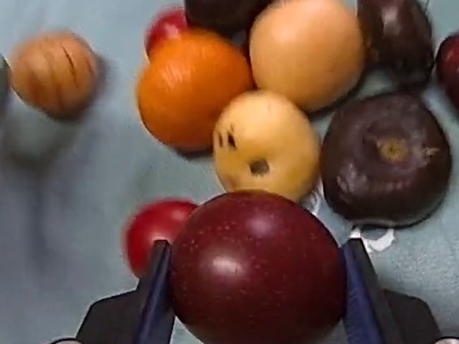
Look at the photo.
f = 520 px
Between the pale yellow fruit @ (x=266, y=140) and the dark red plum, the one that comes first in depth is the dark red plum.
Out of the tan round fruit @ (x=306, y=52) and the ribbed tan fruit @ (x=54, y=72), the one further from the camera is the ribbed tan fruit.
The real-world width of the dark purple mangosteen is close to 4.4 cm.
The estimated depth of the small red fruit @ (x=153, y=225) from the camera is 16.9 cm.
